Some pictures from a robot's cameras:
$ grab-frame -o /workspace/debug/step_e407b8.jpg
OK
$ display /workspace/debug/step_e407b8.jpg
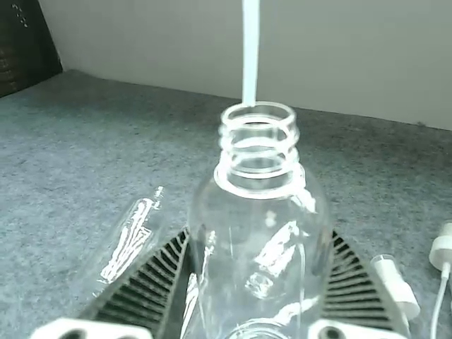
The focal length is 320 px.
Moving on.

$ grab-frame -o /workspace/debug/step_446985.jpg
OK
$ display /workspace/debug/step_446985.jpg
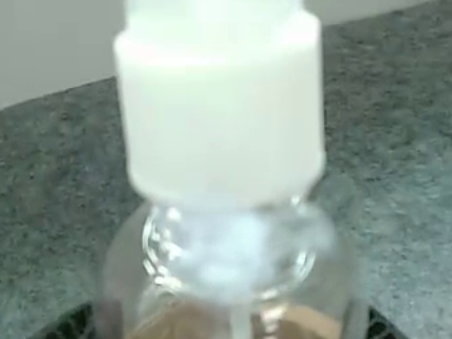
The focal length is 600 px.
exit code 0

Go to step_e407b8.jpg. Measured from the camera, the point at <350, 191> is 32.3 centimetres away.
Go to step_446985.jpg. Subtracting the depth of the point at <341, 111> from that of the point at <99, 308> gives -16.8 centimetres.
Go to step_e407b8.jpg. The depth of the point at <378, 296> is 8.5 centimetres.
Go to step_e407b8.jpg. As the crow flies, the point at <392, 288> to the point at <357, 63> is 30.7 centimetres.
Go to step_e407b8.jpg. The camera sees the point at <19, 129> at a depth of 49.8 centimetres.
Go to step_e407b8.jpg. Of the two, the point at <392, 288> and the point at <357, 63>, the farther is the point at <357, 63>.
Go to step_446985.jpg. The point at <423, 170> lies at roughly 24.8 centimetres from the camera.
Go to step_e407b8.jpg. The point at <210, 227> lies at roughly 10.8 centimetres from the camera.
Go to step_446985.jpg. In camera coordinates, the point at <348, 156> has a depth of 25.5 centimetres.
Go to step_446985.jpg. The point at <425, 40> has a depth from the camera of 31.9 centimetres.
